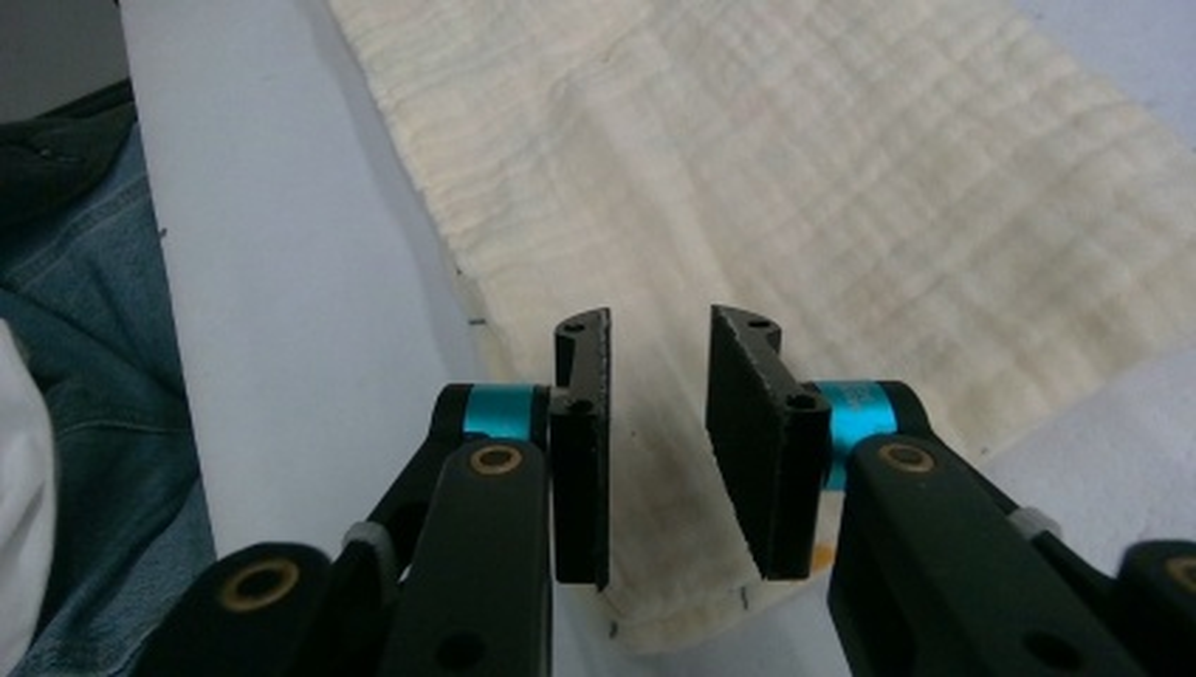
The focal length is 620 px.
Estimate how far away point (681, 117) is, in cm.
15.7
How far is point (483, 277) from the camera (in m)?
0.15
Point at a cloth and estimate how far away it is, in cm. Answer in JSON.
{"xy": [791, 170], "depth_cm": 13.8}
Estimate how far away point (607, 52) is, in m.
0.17
